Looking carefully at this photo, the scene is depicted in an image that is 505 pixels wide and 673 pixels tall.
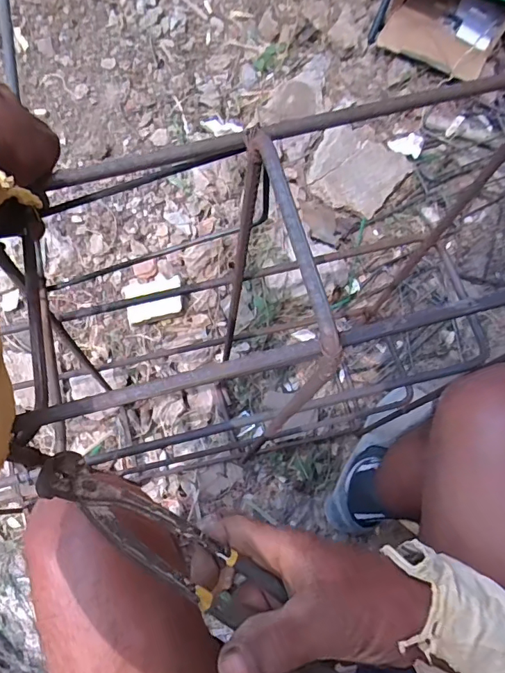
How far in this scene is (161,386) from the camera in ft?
0.767

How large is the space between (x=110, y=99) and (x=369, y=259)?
59.8cm

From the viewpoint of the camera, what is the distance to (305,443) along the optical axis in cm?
79.7

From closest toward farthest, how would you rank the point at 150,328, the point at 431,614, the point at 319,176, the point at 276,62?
the point at 431,614 → the point at 150,328 → the point at 319,176 → the point at 276,62

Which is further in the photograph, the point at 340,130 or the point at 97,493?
the point at 340,130

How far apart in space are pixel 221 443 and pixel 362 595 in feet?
1.793

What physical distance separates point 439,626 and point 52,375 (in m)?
0.294

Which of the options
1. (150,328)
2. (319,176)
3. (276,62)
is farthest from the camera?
(276,62)

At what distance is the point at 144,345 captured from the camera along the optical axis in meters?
0.820

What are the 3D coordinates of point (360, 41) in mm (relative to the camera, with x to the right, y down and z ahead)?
(215, -602, 1047)

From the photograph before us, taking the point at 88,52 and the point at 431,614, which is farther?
the point at 88,52

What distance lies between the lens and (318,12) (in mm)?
1060

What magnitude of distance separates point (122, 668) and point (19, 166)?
11.99 inches

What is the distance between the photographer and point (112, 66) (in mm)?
970

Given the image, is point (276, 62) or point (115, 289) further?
point (276, 62)

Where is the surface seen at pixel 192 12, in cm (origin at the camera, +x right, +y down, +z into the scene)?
(-13.2, -67.9, 104.1)

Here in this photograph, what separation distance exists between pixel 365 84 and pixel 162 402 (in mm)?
751

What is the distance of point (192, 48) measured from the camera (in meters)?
1.014

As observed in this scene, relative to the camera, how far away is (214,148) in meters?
0.293

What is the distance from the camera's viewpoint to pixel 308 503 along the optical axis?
0.763 metres

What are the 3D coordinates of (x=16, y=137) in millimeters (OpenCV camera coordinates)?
(-122, -101, 240)

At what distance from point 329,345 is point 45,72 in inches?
39.70

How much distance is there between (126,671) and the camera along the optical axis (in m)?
0.281
